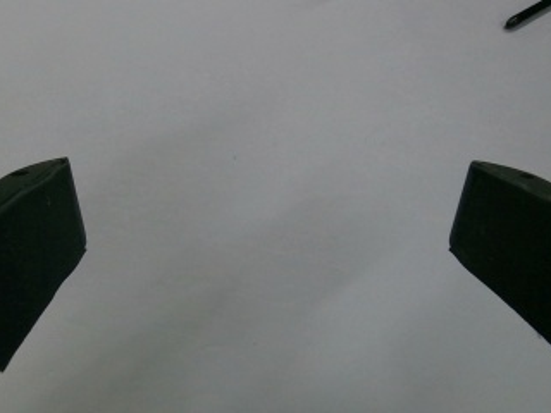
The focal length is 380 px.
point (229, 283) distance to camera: 16 centimeters
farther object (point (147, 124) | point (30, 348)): point (147, 124)
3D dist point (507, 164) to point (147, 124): 19 centimeters
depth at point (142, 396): 13 centimeters
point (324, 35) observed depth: 24 centimeters
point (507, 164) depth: 21 centimeters
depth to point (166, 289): 15 centimeters
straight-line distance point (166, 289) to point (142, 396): 4 centimeters
